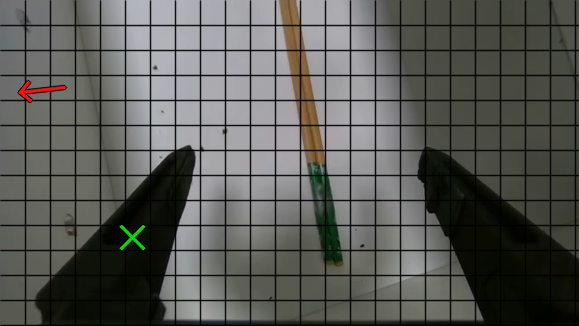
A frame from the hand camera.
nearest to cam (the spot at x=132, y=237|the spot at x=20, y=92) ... spot at x=132, y=237
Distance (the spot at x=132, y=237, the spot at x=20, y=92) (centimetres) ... 10
